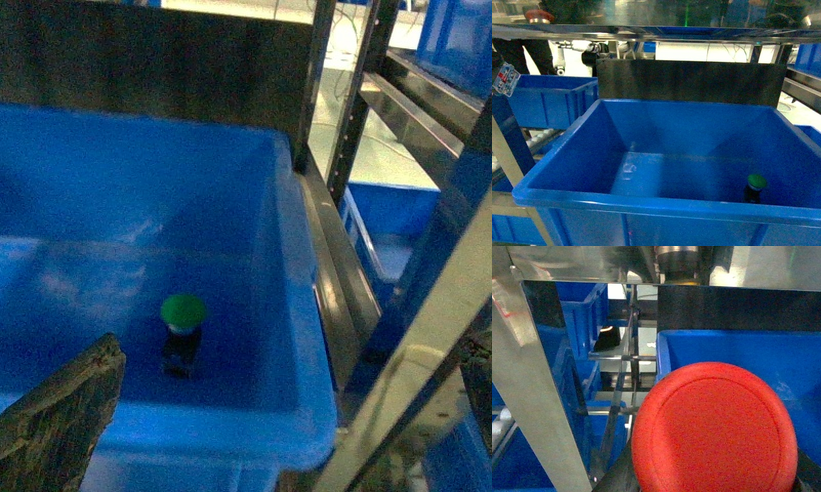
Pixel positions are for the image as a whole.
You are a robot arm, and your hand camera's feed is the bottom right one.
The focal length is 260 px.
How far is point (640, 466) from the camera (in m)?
0.061
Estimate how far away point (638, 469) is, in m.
0.061
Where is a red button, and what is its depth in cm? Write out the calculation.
Location: (715, 431)
Opposite edges: (633, 427), (793, 427)
Size in the image = 793 − 633 = 160 px
Actual size ≈ 4.0 cm
Distance = focal length × actual size ÷ size in the image = 260 × 4.0 ÷ 160 = 6.5 cm
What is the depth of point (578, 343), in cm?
65.8
